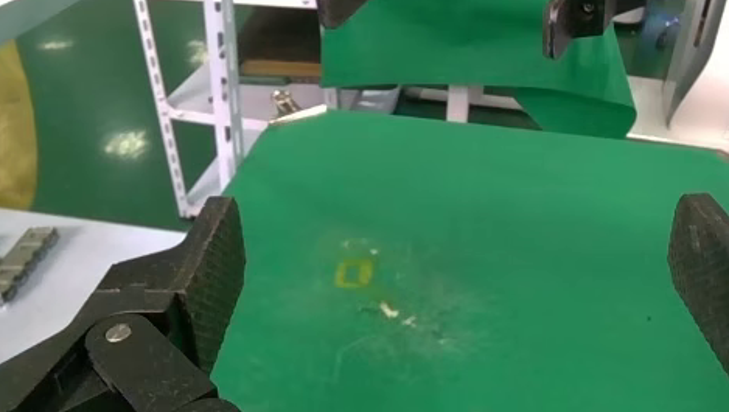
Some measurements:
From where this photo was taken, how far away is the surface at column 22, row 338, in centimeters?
Around 68.5 cm.
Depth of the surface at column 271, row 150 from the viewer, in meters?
Around 0.754 m.
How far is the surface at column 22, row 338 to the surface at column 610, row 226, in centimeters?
Around 58.4 cm.
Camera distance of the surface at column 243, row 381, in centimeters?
Around 49.7 cm.
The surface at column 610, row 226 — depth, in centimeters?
Around 65.2 cm.
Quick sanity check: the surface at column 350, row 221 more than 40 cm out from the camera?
Yes.
